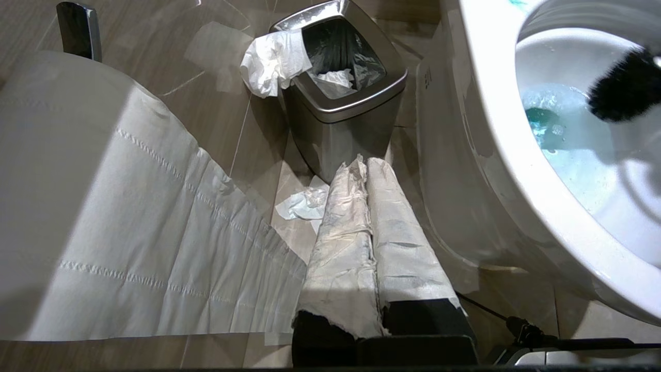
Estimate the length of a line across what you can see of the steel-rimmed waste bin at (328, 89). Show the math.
True span ≈ 21.6 cm
Edge pixels: (286, 110), (399, 56)
Span in the image = √((399 − 286)² + (110 − 56)²) = 125 px
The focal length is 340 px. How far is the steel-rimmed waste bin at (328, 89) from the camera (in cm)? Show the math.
Distance from the camera = focal length × true span ÷ span in the image = 340 × 21.6 ÷ 125 = 58.8 cm
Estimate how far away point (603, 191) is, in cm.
48.4
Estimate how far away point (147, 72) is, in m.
0.29
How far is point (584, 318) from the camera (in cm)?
64.9
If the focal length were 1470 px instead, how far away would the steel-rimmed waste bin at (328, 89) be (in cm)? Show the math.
Distance from the camera = focal length × true span ÷ span in the image = 1470 × 21.6 ÷ 125 = 254.0 cm
